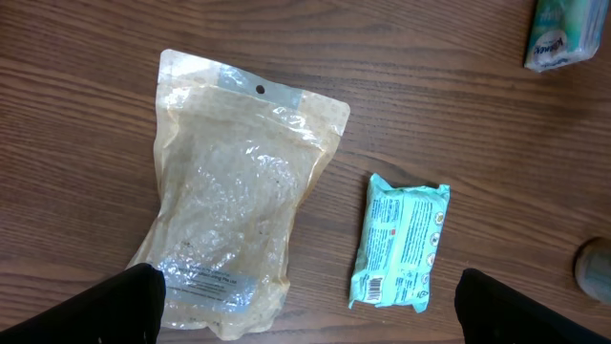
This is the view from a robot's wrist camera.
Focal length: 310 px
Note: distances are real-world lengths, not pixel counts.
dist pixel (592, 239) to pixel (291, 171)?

About 34 centimetres.

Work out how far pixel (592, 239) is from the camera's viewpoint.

About 34 centimetres.

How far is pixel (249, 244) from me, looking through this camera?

About 25 centimetres.

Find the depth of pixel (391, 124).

About 30 centimetres.

